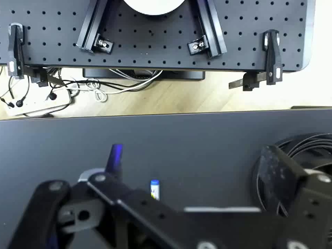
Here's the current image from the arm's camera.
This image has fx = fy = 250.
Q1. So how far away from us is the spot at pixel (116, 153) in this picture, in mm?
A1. Its depth is about 145mm.

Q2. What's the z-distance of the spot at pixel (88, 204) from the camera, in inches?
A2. It's about 4.3in away.

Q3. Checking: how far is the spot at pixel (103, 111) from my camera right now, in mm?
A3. 1404mm, roughly.

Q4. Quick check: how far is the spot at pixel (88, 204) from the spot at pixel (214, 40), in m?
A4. roughly 0.459m

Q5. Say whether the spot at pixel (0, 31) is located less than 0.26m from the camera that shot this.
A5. no

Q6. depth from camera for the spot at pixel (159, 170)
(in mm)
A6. I'd say 542mm.

